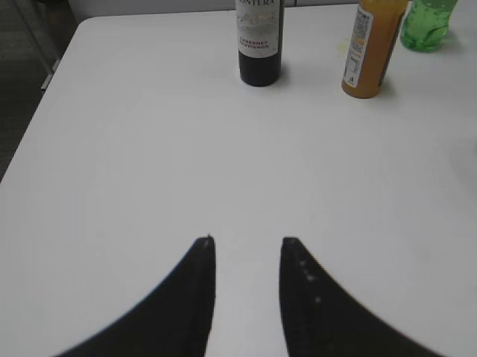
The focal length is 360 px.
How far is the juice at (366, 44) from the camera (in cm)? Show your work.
Real span ≈ 5.1 cm
Edges: (351, 41), (392, 51)
Span in pixels = sqrt((392 - 351)^2 + (51 - 41)^2) = 42 px
Distance = focal length * real span / span in pixels = 360 * 5.1 / 42 = 43.7 cm
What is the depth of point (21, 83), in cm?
175.5
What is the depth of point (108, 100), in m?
0.535
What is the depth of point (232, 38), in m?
0.612
